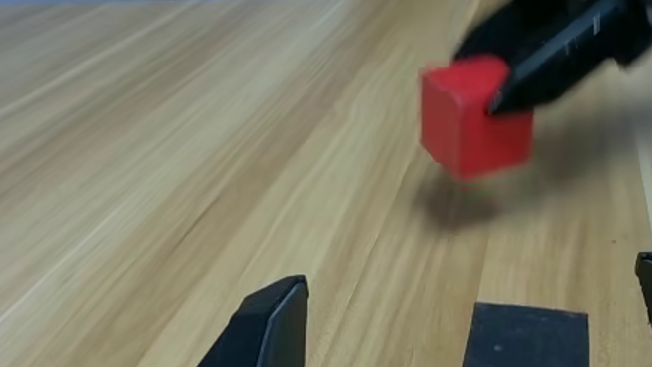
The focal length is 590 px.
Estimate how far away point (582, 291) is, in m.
0.27
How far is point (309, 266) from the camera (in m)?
0.30
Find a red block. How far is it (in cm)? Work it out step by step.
Location: (472, 142)
Endpoints: (457, 61), (489, 172)
Apparent size = √((489 − 457)² + (172 − 61)²) = 116 px
Actual size ≈ 5.6 cm
Depth = focal length × actual size ÷ apparent size = 590 × 5.6 ÷ 116 = 28.5 cm
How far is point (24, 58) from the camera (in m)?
0.59
